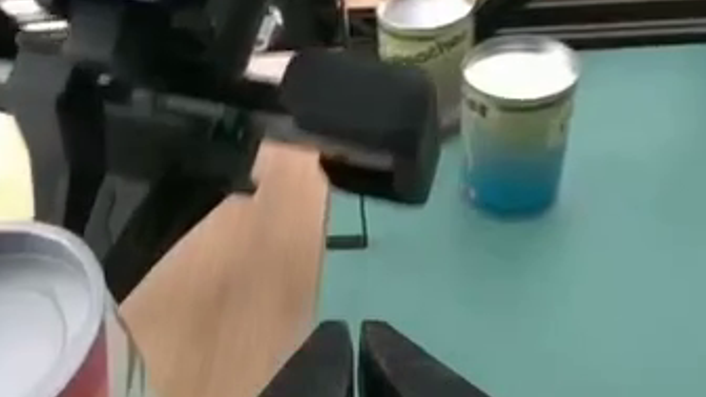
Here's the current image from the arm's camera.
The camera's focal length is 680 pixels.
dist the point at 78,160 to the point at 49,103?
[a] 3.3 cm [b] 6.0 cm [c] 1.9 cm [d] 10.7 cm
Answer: c
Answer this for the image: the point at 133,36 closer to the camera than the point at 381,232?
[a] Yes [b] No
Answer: a
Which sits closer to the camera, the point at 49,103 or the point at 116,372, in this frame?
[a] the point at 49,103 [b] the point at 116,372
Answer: b
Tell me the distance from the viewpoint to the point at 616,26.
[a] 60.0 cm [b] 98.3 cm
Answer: a
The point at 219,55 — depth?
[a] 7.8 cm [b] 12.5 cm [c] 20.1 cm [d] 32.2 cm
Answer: c
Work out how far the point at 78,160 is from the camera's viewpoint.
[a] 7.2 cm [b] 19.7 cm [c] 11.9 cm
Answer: b
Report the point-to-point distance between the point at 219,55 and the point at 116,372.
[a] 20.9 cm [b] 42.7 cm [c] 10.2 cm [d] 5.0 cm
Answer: c
